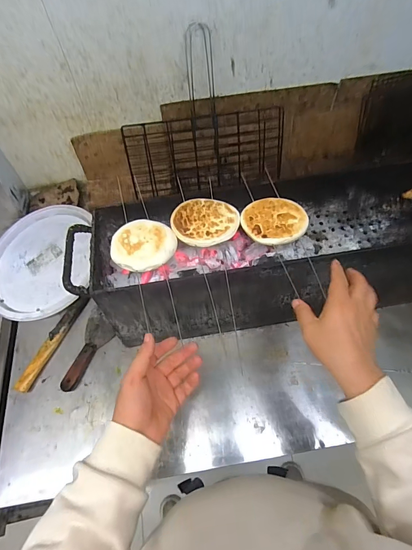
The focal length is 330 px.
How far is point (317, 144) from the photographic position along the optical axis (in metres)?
0.972

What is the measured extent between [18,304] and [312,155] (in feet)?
2.956

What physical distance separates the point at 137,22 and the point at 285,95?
395mm

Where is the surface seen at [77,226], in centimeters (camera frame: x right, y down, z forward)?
(-24.2, -9.1, 62.4)

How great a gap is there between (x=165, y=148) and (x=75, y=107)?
0.794ft

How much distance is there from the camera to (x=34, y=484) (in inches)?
24.46

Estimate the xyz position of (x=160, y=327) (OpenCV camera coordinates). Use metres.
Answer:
(-0.093, 0.107, 0.671)

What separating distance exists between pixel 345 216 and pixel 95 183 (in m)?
0.689

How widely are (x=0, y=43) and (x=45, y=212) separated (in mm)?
378

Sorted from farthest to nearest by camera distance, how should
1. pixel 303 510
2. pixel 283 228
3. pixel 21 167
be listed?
pixel 21 167, pixel 283 228, pixel 303 510

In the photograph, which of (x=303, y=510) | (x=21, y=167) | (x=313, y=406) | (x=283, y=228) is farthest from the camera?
(x=21, y=167)

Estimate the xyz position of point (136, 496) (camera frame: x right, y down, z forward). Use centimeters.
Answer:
(-7.8, 24.8, 37.2)

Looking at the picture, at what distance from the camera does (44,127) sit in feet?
2.713

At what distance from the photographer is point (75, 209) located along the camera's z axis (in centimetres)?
90.6

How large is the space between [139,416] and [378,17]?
948 millimetres

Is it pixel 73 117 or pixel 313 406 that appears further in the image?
pixel 73 117

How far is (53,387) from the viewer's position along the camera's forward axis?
2.293ft

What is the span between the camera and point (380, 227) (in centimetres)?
68.0

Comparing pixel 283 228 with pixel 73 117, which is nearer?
pixel 283 228

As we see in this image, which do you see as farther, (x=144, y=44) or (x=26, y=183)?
(x=26, y=183)

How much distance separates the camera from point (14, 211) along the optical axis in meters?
0.917

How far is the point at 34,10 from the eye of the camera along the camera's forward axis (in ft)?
2.062

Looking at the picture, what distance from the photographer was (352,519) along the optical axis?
327mm
